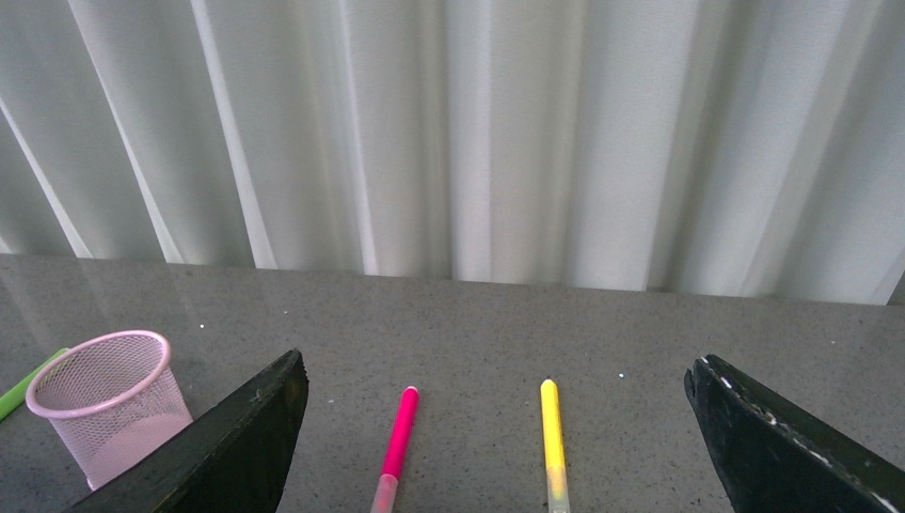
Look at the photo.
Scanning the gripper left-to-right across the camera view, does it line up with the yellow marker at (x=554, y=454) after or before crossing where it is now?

after

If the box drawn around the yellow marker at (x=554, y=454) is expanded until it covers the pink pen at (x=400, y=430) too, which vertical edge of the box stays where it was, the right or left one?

right

